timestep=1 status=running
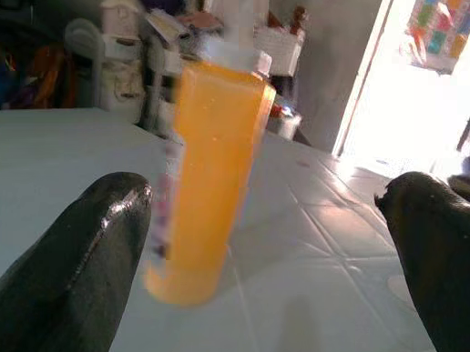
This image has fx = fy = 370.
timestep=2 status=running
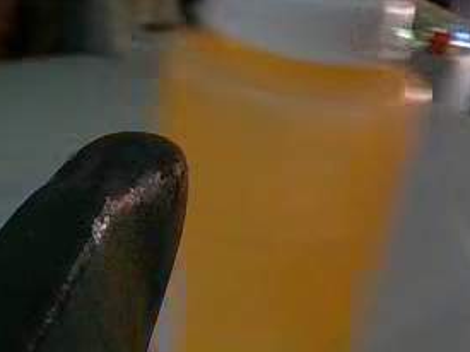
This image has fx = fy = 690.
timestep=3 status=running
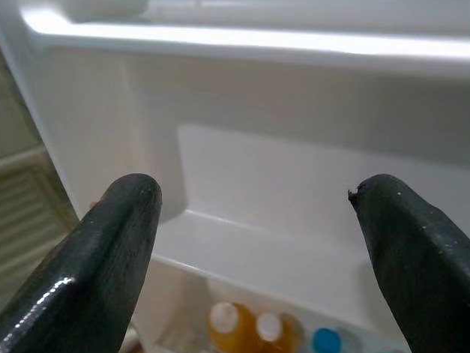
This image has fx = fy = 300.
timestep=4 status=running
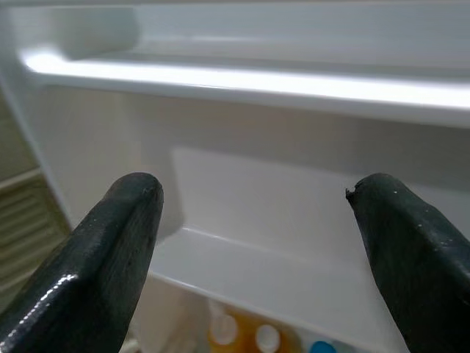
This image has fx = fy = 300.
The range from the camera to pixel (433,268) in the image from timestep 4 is 63mm.
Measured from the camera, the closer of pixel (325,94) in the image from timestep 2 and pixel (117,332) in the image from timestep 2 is pixel (117,332) in the image from timestep 2.
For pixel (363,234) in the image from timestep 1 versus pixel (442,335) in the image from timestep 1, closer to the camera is pixel (442,335) in the image from timestep 1.
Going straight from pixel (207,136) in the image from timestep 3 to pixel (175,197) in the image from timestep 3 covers 88mm.
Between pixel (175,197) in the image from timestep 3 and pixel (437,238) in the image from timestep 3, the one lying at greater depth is pixel (175,197) in the image from timestep 3.
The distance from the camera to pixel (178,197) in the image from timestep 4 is 302mm.
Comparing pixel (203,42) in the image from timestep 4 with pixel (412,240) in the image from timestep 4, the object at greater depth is pixel (203,42) in the image from timestep 4.
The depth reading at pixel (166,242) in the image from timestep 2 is 95mm.
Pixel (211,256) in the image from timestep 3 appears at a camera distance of 285mm.
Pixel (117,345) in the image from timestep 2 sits 79mm from the camera.
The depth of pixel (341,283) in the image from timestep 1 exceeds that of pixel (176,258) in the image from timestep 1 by 85mm.
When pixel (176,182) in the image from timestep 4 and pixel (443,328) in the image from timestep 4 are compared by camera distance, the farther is pixel (176,182) in the image from timestep 4.
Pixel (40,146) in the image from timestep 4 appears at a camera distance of 211mm.
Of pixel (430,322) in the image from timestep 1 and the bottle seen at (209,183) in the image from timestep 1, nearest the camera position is pixel (430,322) in the image from timestep 1.
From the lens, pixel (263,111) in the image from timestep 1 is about 235mm away.
